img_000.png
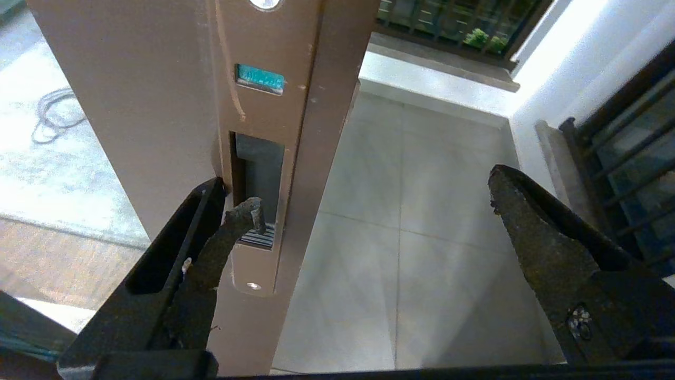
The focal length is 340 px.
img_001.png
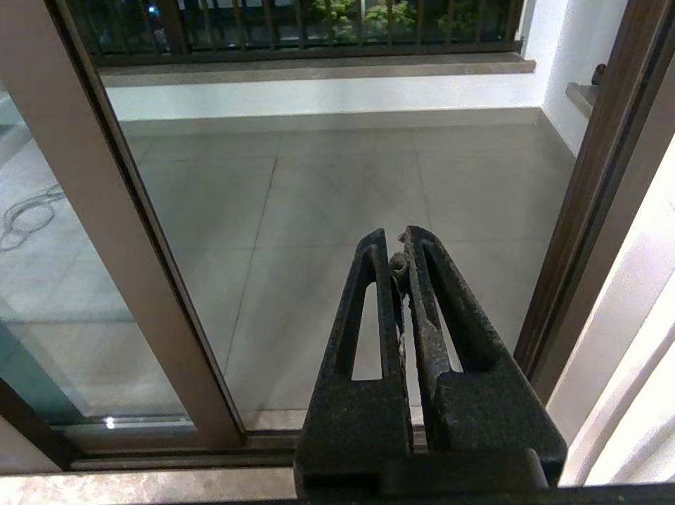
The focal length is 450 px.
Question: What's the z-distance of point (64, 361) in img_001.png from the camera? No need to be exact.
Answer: roughly 0.8 m

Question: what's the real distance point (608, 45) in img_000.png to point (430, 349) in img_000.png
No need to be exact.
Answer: roughly 1.3 m

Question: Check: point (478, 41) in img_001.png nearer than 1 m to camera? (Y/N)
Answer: N

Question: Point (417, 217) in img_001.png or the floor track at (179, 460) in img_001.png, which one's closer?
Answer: the floor track at (179, 460) in img_001.png

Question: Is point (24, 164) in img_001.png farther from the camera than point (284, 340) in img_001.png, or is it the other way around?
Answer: point (284, 340) in img_001.png

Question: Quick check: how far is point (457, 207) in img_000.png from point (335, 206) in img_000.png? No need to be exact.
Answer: roughly 0.5 m

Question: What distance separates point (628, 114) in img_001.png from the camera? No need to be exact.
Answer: roughly 0.5 m

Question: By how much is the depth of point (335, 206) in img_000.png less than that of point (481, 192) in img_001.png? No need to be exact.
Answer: 0.2 m

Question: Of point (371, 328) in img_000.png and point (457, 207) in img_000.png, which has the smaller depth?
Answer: point (371, 328) in img_000.png

